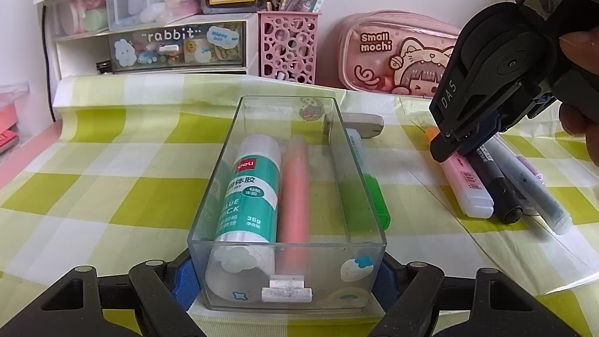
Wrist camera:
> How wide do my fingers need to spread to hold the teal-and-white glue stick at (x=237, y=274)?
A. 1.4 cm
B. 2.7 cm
B
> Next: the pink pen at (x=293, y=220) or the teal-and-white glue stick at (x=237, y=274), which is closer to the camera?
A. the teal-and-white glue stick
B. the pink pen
A
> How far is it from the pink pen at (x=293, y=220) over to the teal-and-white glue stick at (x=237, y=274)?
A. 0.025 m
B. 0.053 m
B
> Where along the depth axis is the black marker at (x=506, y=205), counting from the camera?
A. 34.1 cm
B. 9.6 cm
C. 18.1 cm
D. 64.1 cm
C
